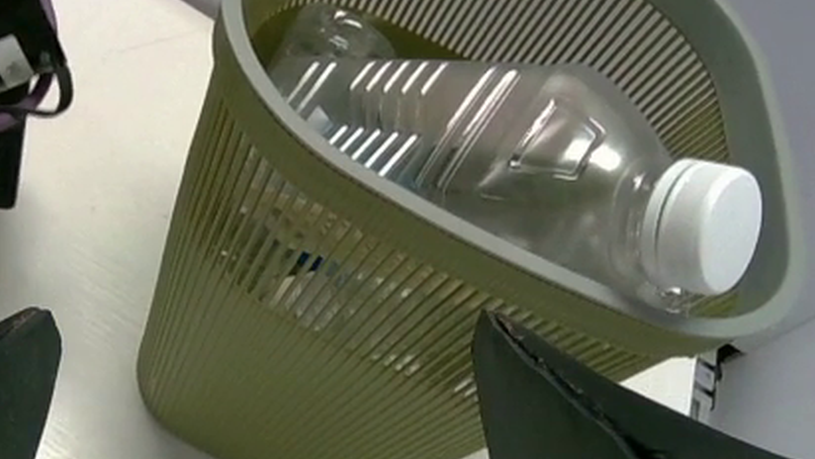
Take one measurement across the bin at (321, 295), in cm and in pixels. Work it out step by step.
Actual span ~ 23.7 cm
Opposite edges: (201, 122), (800, 260)
Span in pixels = sqrt((800 - 201)**2 + (260 - 122)**2) = 615 px
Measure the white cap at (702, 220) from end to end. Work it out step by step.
Actual span ~ 3.9 cm
Opposite edges: (691, 291), (713, 162)
Span in pixels = sqrt((713 - 691)**2 + (291 - 162)**2) = 131 px
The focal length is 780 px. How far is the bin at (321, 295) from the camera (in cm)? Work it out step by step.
Distance = focal length * actual span / span in pixels = 780 * 23.7 / 615 = 30.1 cm
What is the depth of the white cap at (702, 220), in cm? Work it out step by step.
Distance = focal length * actual span / span in pixels = 780 * 3.9 / 131 = 23.2 cm
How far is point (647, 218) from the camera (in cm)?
23.9
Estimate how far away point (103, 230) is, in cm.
54.7
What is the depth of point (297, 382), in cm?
36.7
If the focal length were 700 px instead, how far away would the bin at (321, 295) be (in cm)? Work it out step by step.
Distance = focal length * actual span / span in pixels = 700 * 23.7 / 615 = 27.0 cm
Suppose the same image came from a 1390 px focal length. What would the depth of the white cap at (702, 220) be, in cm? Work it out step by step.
Distance = focal length * actual span / span in pixels = 1390 * 3.9 / 131 = 41.4 cm
